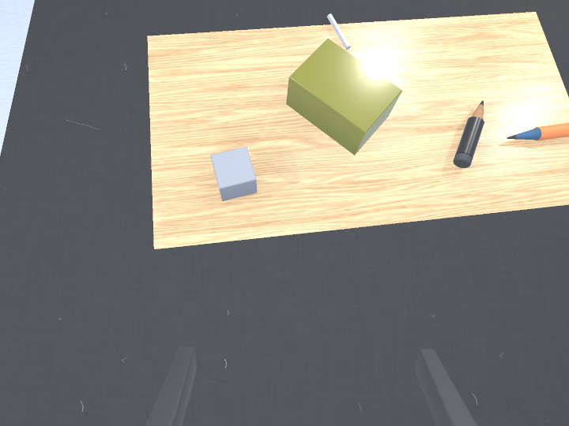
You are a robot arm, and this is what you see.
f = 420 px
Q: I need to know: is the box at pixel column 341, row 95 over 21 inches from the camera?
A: no
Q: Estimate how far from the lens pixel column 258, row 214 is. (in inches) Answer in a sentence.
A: The distance from the camera to pixel column 258, row 214 comes out to 17.1 inches.
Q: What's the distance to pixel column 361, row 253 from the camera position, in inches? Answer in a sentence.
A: From the viewpoint of this photo, pixel column 361, row 253 is 16.8 inches away.
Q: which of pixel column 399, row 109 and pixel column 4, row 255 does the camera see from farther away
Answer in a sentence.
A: Of the pair pixel column 399, row 109 and pixel column 4, row 255, the one farther out is pixel column 399, row 109.
